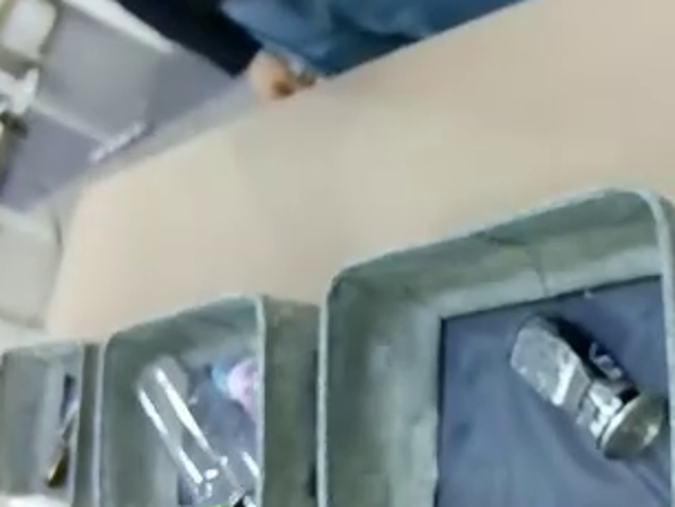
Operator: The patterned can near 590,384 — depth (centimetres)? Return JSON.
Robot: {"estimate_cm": 48.3}
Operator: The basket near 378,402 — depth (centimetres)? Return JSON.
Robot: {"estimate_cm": 62.9}
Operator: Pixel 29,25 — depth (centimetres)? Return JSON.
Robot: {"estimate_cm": 445.8}
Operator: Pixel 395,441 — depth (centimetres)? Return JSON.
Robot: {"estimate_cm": 62.2}
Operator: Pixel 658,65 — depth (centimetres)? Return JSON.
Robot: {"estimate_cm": 59.1}
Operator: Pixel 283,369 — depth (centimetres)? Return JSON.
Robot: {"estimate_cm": 67.5}
